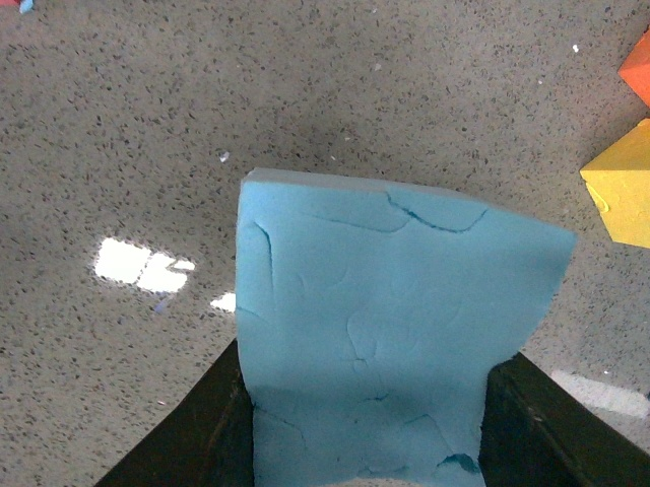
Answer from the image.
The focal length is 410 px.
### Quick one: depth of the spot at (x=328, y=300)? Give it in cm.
about 7.1 centimeters

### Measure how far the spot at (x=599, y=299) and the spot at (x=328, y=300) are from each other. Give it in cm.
about 28.2 centimeters

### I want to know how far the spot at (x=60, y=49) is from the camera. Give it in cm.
about 18.9 centimeters

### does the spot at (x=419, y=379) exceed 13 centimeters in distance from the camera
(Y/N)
N

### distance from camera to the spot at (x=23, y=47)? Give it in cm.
about 18.6 centimeters

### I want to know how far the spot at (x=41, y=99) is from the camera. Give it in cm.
about 19.0 centimeters

